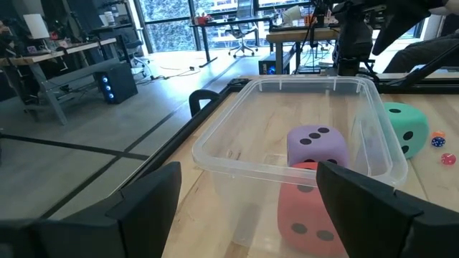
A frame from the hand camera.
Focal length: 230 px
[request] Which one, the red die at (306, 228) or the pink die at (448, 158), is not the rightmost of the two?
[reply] The red die
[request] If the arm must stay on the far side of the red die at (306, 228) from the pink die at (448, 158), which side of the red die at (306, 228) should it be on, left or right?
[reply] Left
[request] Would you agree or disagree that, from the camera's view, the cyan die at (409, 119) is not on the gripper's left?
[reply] Agree
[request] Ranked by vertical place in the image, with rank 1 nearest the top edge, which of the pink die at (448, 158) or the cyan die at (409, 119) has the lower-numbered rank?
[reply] The cyan die
